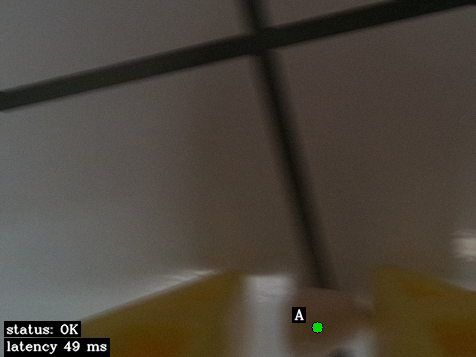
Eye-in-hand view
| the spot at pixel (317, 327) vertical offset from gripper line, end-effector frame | 6 mm down. |
